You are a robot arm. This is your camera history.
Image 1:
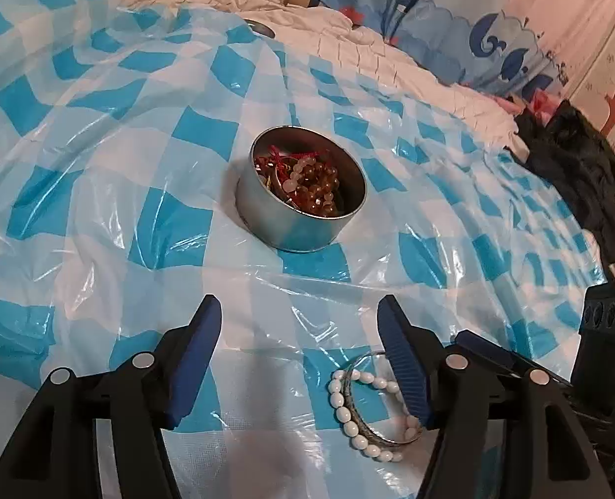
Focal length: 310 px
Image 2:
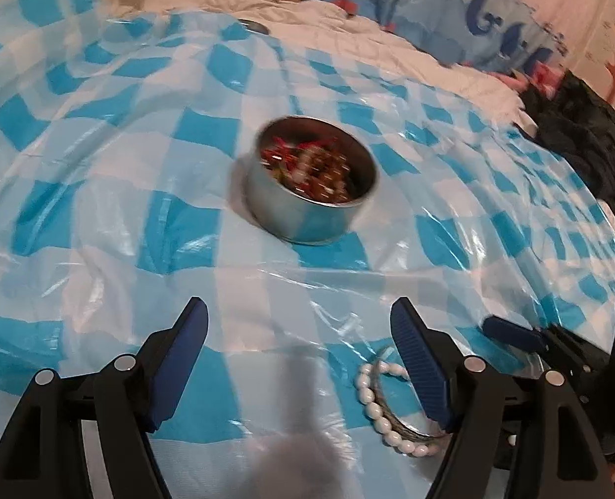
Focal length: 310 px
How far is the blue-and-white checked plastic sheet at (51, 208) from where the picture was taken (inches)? 5.9
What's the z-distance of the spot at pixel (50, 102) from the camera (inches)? 8.2
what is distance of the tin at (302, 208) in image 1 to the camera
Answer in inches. 9.1
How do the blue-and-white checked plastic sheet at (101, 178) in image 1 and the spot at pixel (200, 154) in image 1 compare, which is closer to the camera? blue-and-white checked plastic sheet at (101, 178) in image 1
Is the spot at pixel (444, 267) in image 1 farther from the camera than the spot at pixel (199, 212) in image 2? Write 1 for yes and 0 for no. 1
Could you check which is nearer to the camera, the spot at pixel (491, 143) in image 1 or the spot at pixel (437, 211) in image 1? spot at pixel (437, 211) in image 1
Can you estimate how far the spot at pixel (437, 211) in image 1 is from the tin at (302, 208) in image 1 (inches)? 7.1
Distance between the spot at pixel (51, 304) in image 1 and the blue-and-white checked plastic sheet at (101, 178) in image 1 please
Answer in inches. 3.7
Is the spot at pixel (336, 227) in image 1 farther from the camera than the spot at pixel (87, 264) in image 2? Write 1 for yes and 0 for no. 1
